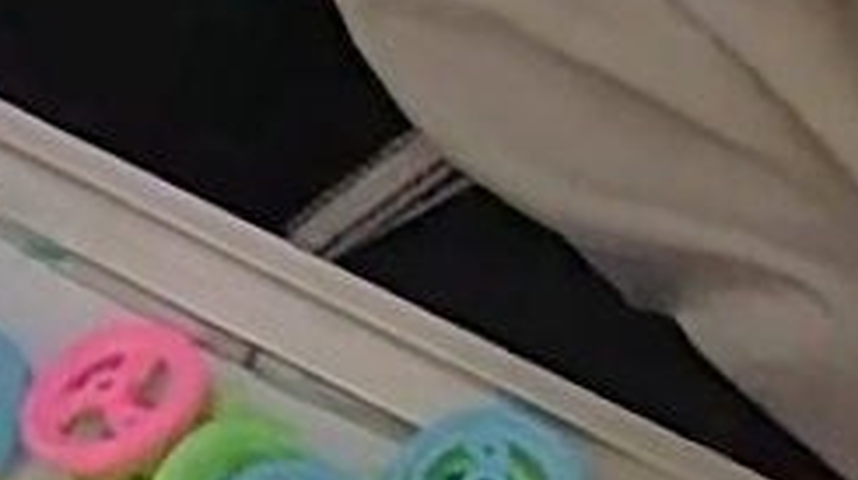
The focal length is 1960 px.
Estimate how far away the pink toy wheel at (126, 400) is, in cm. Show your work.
Endpoints: (24, 395), (208, 395)
Physical size ≈ 2.9 cm
Size in the image = 208 - 24 = 184 px
Distance from the camera = focal length × physical size / size in the image = 1960 × 2.9 / 184 = 30.9 cm
